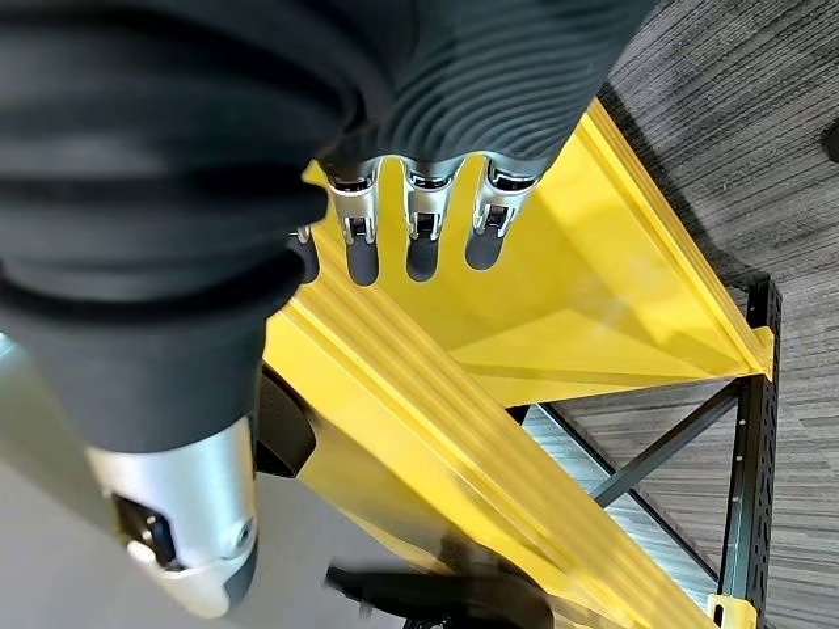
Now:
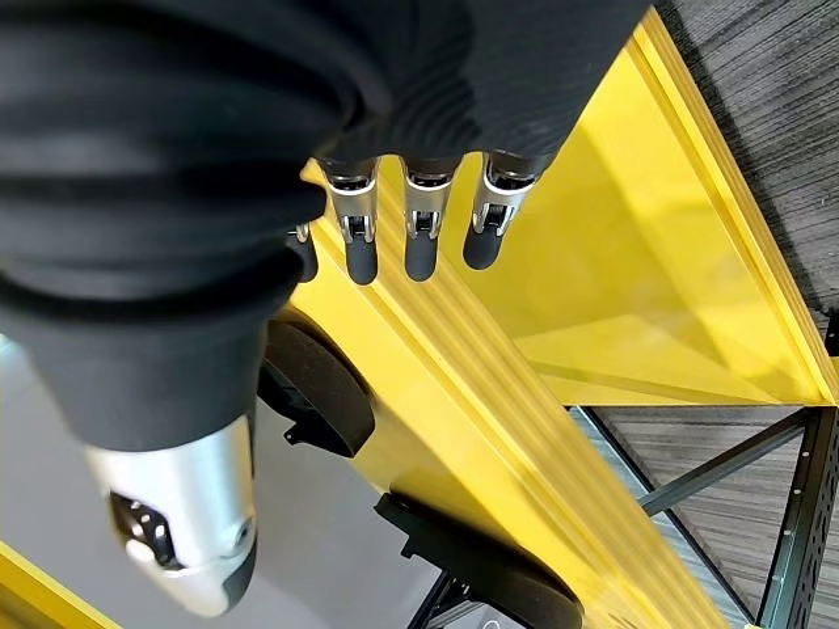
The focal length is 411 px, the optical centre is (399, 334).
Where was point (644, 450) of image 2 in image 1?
[606, 440]
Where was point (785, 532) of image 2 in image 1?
[733, 499]
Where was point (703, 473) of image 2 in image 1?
[653, 453]
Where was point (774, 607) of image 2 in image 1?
[732, 573]
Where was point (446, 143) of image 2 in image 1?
on the gripper
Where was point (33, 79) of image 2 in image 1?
on the gripper
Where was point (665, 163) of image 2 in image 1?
[573, 163]
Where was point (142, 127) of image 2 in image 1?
on the gripper
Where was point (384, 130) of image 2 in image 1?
on the gripper
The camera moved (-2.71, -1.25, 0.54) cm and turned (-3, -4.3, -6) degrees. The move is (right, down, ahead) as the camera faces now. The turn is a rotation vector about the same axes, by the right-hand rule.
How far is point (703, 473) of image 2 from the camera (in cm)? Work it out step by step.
Match in image 1: (653, 453)
Lens distortion: small
With the camera's turn undone = (653, 453) rotated by (3, 4.3, 6) degrees = (680, 464)
Parallax in x = 680 - 703 = -23 px
Pixels from centre = 680 - 399 = 281 px
Depth = (focal length * move right - pixels from centre * move ahead) / parallax = (411 * (-2.71) - 281 * 0.54) / (-23) = (-1113.81 - 151.74) / (-23) = -1265.55 / (-23) = 55.0 cm
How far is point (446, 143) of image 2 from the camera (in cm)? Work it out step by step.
Match in image 1: it moves with the camera, so can't triangulate
Estimated depth: about 8.5 cm
